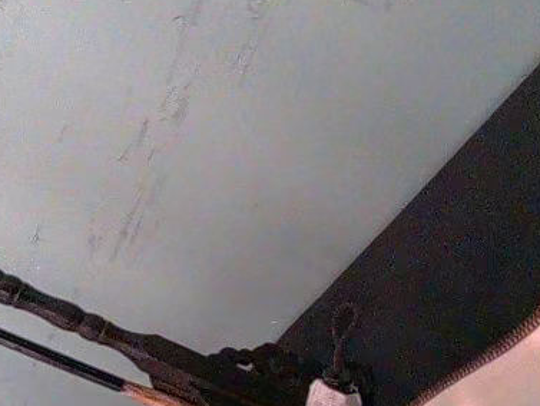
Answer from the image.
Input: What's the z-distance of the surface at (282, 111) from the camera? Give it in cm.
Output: around 37.0 cm
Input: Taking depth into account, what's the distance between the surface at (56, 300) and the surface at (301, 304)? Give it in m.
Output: around 0.257 m
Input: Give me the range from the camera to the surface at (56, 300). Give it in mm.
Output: around 254 mm
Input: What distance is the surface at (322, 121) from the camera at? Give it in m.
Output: around 0.373 m
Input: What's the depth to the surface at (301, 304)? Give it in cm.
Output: around 47.5 cm
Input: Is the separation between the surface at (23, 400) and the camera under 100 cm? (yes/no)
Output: yes
